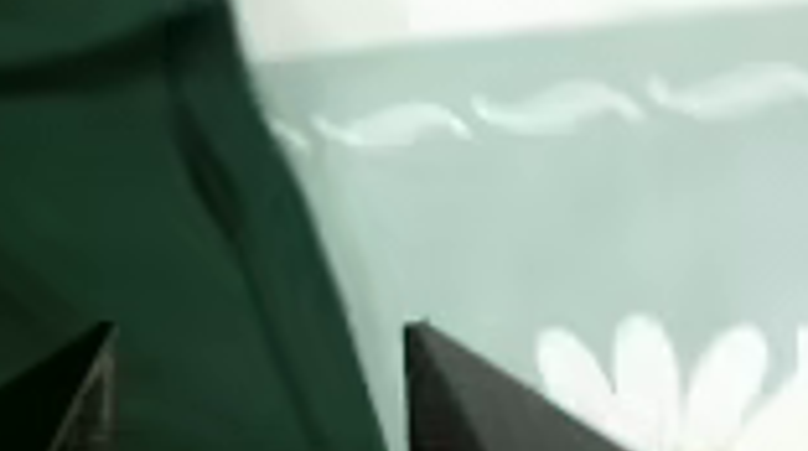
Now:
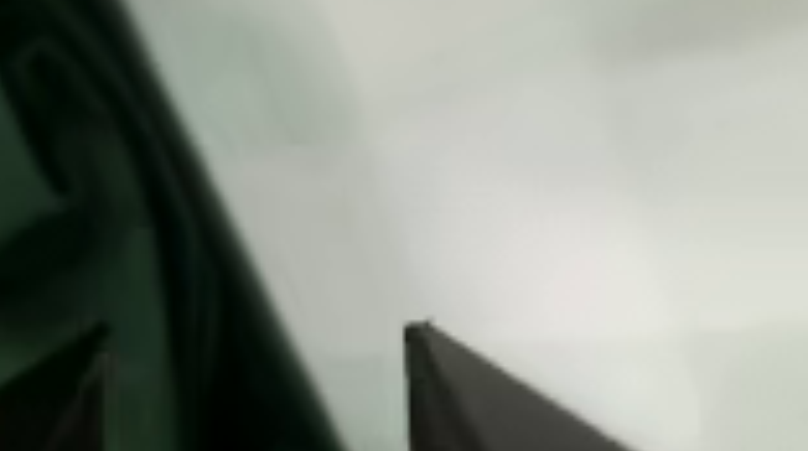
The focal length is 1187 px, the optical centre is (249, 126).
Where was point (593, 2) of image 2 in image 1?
out of view
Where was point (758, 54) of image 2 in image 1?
out of view
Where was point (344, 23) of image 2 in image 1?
out of view
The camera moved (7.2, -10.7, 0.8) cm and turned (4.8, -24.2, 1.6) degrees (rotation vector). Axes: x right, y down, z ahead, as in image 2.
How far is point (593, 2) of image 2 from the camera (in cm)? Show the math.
Match in image 1: out of view, so can't triangulate
Depth by eye ≈ 17.7 cm
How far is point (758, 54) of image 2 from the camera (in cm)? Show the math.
Match in image 1: out of view, so can't triangulate
Depth by eye ≈ 16.6 cm
